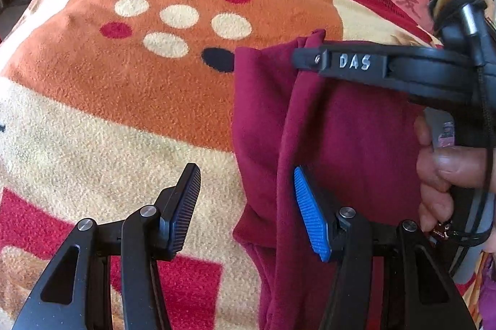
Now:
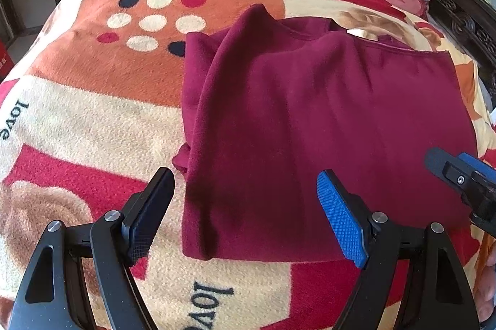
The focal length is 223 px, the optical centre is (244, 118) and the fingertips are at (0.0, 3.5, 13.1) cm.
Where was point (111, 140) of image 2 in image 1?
[135, 197]
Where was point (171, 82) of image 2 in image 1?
[213, 110]
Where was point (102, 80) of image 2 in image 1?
[112, 98]
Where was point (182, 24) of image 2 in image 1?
[221, 24]
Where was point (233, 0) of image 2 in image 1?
[287, 3]
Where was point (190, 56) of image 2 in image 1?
[242, 79]
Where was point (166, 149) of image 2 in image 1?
[217, 213]
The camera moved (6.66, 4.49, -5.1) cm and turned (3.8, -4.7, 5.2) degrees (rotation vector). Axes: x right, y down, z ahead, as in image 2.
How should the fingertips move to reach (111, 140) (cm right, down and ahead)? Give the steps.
Same point in image 1: (135, 197)
Lens distortion: too large to triangulate
Depth ≈ 17.6 cm
Right of the camera ≈ -12.1 cm
Down from the camera ≈ 2.0 cm
Offset = (right, down, depth) - fingertips = (-12.1, 2.0, 17.6) - (0.0, 3.5, 13.1) = (-12.1, -1.5, 4.5) cm
Between the fingers? no
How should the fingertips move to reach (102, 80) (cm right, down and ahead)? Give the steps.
Same point in image 1: (112, 98)
Lens distortion: too large to triangulate
Depth ≈ 20.4 cm
Right of the camera ≈ -15.4 cm
Down from the camera ≈ -4.1 cm
Offset = (right, down, depth) - fingertips = (-15.4, -4.1, 20.4) - (0.0, 3.5, 13.1) = (-15.4, -7.6, 7.3) cm
Between the fingers? no
